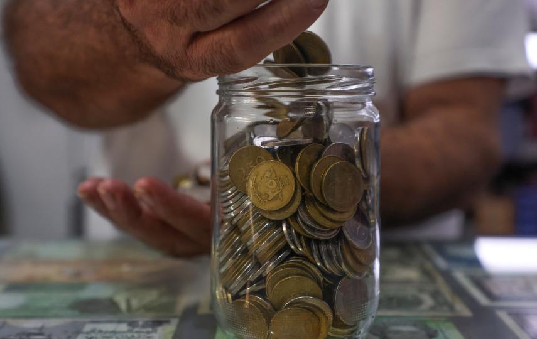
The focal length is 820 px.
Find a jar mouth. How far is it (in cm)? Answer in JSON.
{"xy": [299, 81], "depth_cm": 39.3}
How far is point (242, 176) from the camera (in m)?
0.397
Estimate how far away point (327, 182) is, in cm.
38.8
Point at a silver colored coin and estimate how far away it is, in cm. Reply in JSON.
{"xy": [287, 142], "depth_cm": 39.0}
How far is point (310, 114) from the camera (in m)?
0.397
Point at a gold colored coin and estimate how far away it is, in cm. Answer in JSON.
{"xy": [271, 186], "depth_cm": 38.6}
